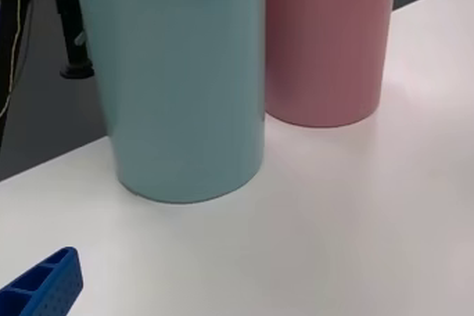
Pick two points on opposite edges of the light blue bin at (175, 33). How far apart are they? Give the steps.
True size: about 14.2 cm
Edges: (93, 58), (264, 58)
Size in the image = 264 - 93 = 171 px
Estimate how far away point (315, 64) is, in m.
0.56
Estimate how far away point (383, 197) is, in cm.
50.3
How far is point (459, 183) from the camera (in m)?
0.52
